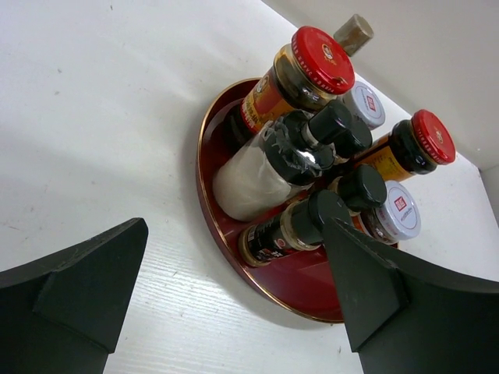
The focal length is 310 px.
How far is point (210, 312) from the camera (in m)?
0.256
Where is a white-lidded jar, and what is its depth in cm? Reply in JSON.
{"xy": [364, 104], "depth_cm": 34.2}
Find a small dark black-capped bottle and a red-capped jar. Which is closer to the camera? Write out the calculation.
Small dark black-capped bottle: pixel (293, 231), depth: about 23.1 cm
Red-capped jar: pixel (418, 146), depth: about 31.2 cm
Comparison: 23.1 < 31.2
Answer: small dark black-capped bottle
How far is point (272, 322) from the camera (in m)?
0.284
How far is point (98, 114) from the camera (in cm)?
27.2
